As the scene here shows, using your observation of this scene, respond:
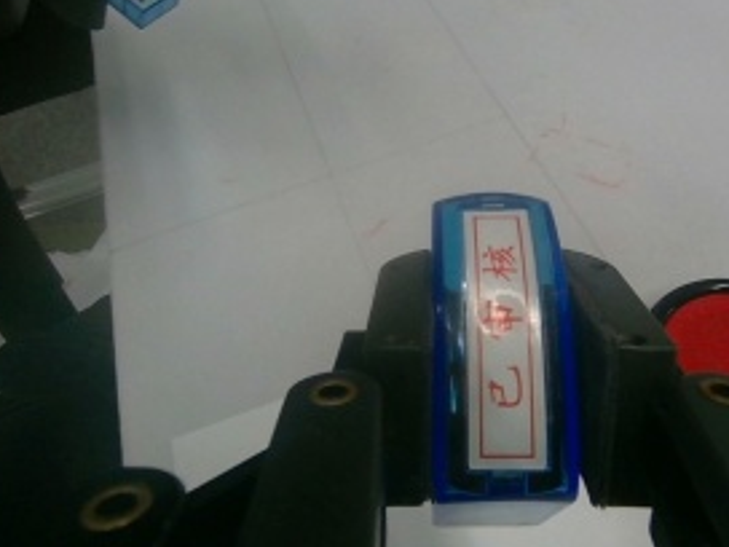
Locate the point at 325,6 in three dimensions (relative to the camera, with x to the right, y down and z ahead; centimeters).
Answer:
(-2.3, -16.4, 36.1)

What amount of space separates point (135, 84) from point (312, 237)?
16.4cm

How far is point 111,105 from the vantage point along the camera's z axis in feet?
1.125

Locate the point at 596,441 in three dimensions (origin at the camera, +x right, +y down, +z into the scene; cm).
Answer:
(3.1, 2.2, 7.4)

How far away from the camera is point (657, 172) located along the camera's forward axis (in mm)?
248

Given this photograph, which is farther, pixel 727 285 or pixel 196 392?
pixel 196 392

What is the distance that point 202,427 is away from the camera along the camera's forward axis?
22.6 centimetres

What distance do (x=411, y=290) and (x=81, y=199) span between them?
131.7 cm

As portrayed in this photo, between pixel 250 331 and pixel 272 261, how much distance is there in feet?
0.111

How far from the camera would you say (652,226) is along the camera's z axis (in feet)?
0.765

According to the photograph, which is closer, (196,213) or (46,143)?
(196,213)

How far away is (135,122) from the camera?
332mm

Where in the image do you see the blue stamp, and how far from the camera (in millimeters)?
[505, 349], 79 millimeters

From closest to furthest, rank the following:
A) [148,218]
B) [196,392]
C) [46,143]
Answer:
[196,392] < [148,218] < [46,143]

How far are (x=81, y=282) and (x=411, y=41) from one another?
97.4 cm

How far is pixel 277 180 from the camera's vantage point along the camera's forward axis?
0.947 ft

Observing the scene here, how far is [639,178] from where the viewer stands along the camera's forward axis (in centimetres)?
24.8

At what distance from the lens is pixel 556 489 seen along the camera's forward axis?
0.076 meters
